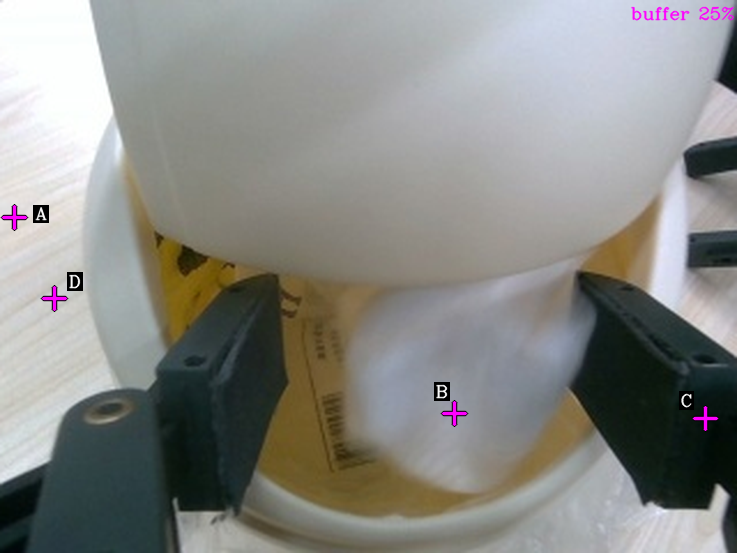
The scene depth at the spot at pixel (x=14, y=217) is 26.9 cm.
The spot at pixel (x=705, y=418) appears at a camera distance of 6.7 cm.
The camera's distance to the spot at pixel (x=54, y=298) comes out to 24.9 cm.
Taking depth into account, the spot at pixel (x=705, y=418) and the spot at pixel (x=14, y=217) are 31.4 cm apart.
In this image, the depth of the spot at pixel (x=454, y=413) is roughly 9.6 cm.
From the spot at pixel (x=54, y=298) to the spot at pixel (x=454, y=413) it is 23.1 cm.
